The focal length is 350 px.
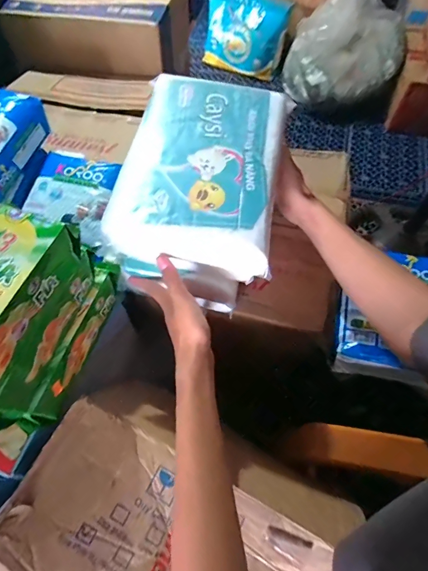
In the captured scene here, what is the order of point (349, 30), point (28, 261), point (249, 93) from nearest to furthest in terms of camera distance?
point (28, 261) < point (249, 93) < point (349, 30)

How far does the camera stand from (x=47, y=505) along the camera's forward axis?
0.380m

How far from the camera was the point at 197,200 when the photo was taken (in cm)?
43.3

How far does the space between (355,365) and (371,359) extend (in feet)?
0.081

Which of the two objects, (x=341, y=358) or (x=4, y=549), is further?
(x=341, y=358)

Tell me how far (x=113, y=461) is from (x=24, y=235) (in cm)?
28.2

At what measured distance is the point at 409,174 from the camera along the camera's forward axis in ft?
5.025

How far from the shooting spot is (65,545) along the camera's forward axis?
361mm

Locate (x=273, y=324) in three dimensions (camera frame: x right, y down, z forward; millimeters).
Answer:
(96, 65, 594)

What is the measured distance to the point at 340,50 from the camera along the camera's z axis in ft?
5.003

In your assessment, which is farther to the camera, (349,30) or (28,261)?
(349,30)

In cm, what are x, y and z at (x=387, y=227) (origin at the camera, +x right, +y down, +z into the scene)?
(58.8, -19.4, 127.1)

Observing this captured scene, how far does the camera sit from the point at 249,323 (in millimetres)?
591

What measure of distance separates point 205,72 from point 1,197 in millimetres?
1561

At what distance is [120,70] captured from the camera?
923 mm

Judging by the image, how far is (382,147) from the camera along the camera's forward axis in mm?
1619

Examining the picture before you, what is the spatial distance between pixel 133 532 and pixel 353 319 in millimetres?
434

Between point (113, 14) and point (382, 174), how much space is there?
1161mm

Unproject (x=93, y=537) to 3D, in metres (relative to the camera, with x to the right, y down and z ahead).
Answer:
(-0.133, 0.279, 0.371)

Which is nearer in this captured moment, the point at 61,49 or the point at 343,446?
the point at 343,446

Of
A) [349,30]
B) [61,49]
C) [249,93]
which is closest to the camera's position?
[249,93]

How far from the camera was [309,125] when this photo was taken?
5.399ft

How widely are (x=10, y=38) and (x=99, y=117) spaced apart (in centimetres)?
36.7
